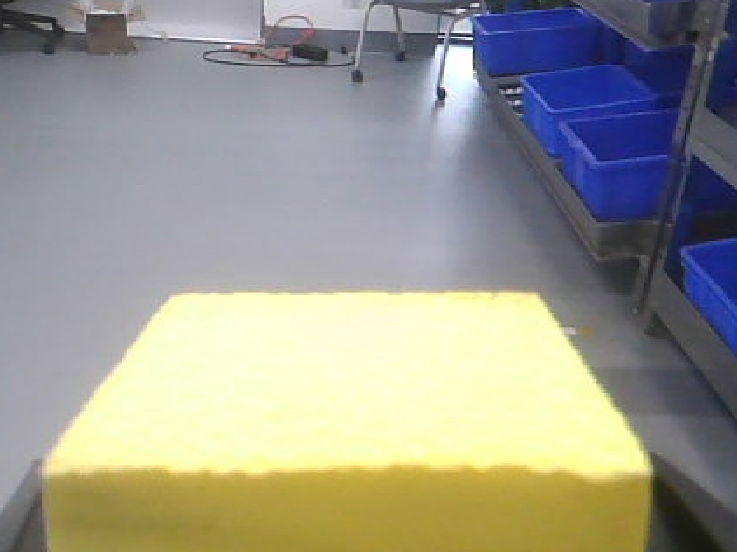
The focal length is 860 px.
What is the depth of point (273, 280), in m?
2.26
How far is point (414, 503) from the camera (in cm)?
7.5
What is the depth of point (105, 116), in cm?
334.1
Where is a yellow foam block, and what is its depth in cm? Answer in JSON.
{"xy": [346, 418], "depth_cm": 8.1}
